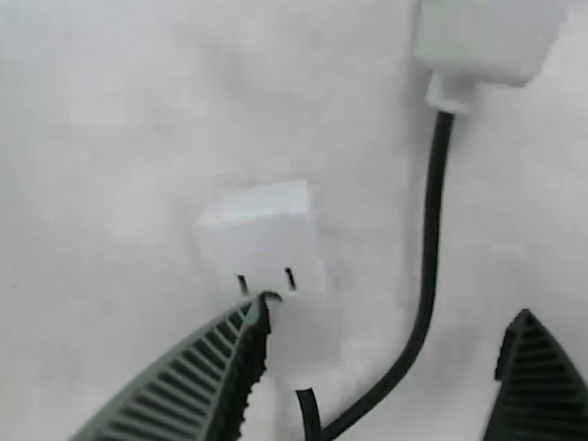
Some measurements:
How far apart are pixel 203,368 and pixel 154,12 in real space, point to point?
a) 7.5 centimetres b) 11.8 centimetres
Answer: a
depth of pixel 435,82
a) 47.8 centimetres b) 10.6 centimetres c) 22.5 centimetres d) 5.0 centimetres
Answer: b
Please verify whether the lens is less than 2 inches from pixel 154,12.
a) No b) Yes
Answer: a
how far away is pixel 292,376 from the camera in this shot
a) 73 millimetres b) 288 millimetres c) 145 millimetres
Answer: c
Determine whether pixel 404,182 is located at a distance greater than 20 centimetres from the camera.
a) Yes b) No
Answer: b
